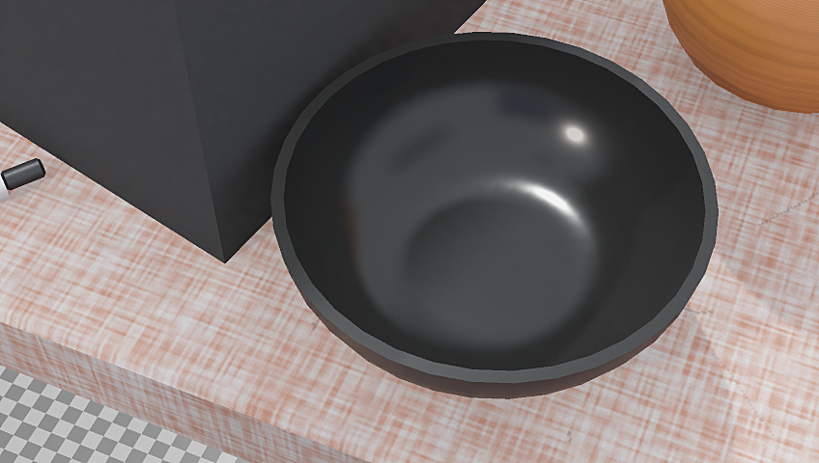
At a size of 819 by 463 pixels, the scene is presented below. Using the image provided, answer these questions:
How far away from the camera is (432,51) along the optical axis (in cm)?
33.6

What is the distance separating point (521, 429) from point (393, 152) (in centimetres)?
8.1

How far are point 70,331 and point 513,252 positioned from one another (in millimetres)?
112

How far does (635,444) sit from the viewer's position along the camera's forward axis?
0.30m

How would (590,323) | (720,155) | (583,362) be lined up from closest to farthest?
(583,362)
(590,323)
(720,155)

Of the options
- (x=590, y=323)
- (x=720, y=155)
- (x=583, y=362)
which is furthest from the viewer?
(x=720, y=155)

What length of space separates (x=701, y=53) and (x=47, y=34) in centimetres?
16.4

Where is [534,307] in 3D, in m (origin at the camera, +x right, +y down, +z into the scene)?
(0.031, 0.019, 0.323)

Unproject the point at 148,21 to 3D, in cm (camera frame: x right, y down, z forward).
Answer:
(-5.4, -4.4, 27.5)

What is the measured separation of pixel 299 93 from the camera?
0.33 metres

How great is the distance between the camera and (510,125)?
0.35 meters

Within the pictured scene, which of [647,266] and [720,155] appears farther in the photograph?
[720,155]

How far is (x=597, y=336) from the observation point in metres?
0.31

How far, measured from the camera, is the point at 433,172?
13.62 inches

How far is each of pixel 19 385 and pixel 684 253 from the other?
3.795 ft

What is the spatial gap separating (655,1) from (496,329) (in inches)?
5.08

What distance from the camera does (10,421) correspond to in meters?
1.33

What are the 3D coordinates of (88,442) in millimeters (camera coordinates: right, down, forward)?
(-321, 211, 1318)

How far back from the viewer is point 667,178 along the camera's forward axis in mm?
324

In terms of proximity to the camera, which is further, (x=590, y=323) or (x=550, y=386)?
(x=590, y=323)

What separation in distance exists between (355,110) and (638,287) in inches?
3.28

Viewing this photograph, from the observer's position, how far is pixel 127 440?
1.32m

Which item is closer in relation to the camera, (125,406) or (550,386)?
(550,386)
